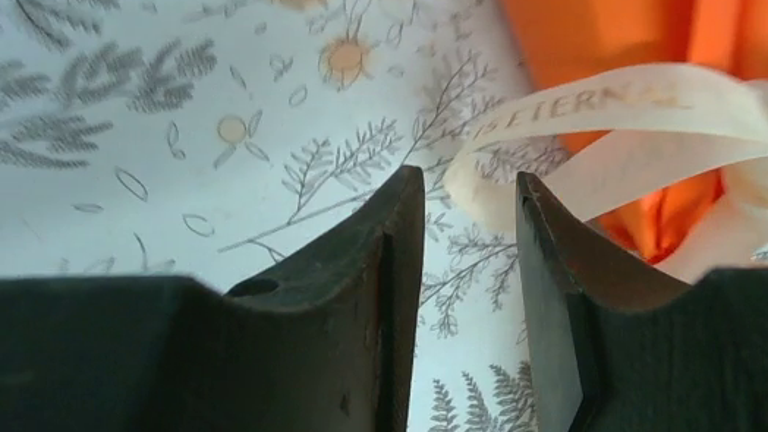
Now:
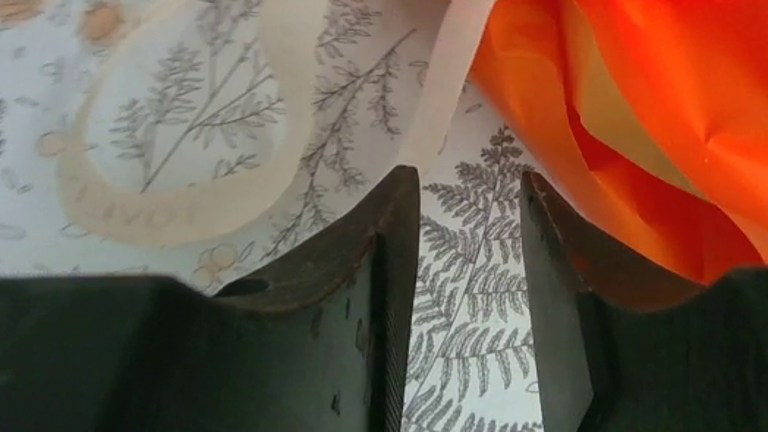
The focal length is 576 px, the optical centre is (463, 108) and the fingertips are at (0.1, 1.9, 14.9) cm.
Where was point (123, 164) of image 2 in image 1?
[281, 192]
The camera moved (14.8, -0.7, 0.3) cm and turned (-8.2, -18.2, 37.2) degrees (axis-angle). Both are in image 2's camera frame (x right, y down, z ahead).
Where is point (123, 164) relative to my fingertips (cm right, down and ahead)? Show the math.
In image 1: (281, 192)
Lens distortion: small
Without the rotation = (281, 192) rotated by (8.2, 18.2, -37.2) degrees = (516, 144)
Parallax in x = 516 - 123 = 393 px
Pixels from centre = 516 - 463 = 53 px
Depth = (focal length * move right - pixels from centre * move ahead) / parallax = (576 * 14.8 - 53 * 0.3) / 393 = (8524.8 - 15.9) / 393 = 8508.9 / 393 = 21.7 cm
Right of the camera ≈ -13.0 cm
Down from the camera ≈ 2.2 cm
Offset = (right, down, depth) - fingertips = (-13.0, 2.2, 21.7) - (0.1, 1.9, 14.9) = (-13.1, 0.3, 6.8) cm
Between the fingers? no
